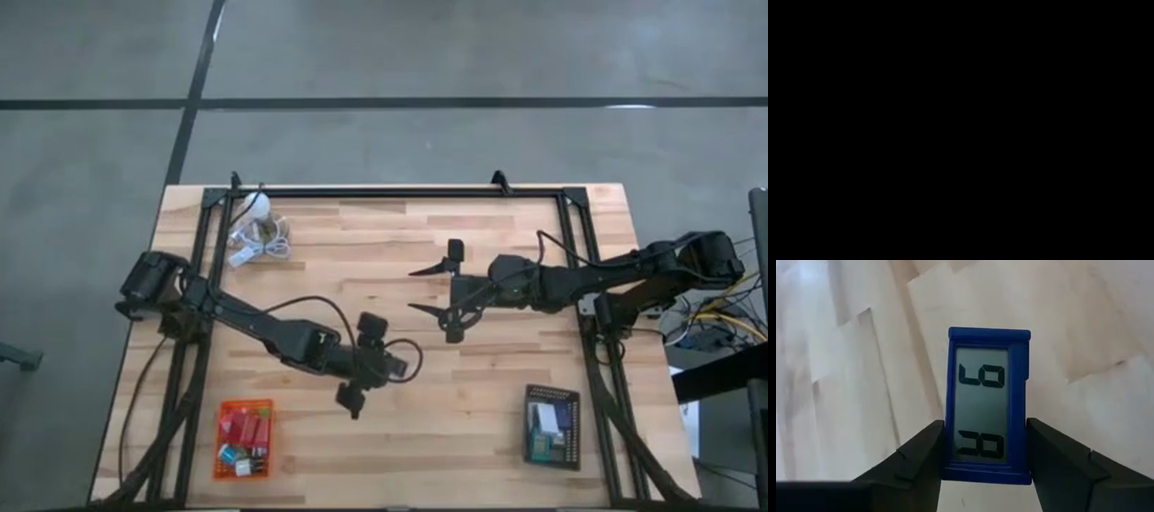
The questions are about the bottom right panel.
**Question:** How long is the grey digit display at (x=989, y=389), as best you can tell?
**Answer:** 6 cm

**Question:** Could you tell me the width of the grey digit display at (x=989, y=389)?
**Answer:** 3 cm

